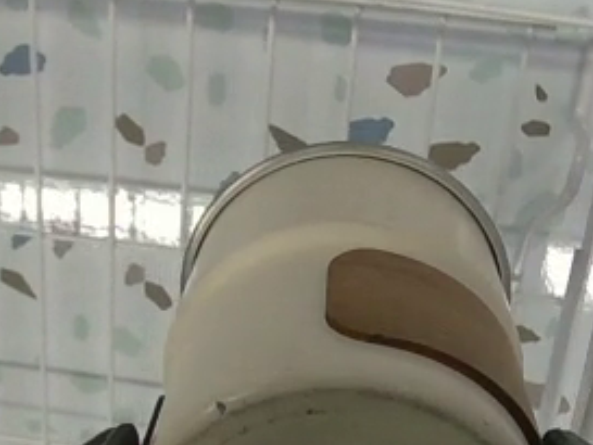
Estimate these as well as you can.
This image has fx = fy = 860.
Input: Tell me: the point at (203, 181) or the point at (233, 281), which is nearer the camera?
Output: The point at (233, 281) is the nearer one.
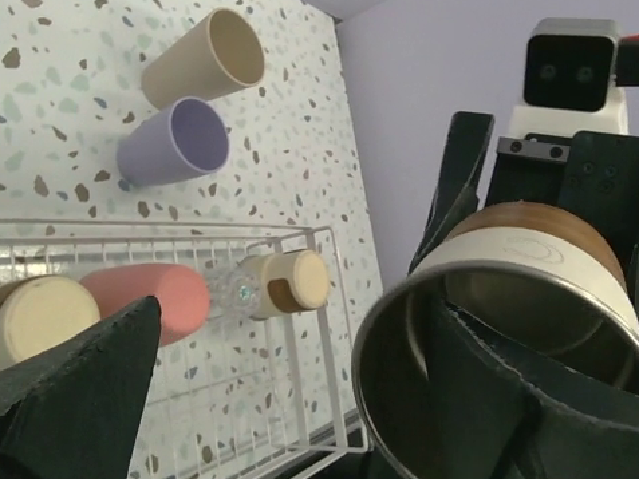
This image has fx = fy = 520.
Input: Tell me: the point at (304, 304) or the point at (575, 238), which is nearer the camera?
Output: The point at (575, 238) is the nearer one.
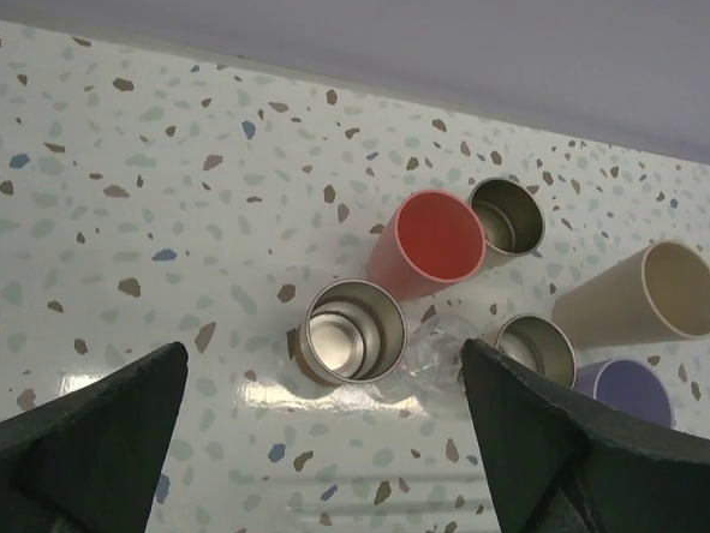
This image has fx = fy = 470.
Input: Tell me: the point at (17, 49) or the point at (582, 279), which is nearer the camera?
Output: The point at (17, 49) is the nearer one.
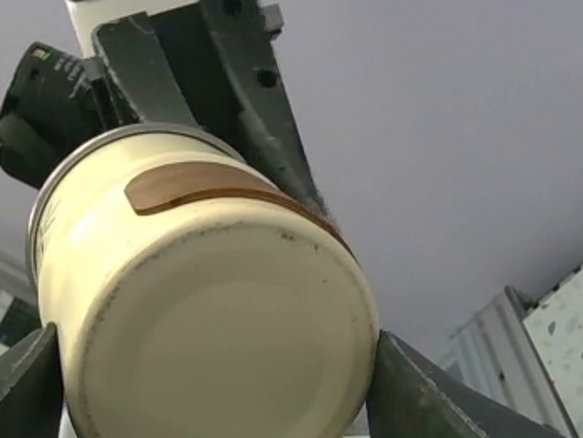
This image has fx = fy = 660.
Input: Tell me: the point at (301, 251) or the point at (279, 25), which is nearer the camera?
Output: The point at (301, 251) is the nearer one.
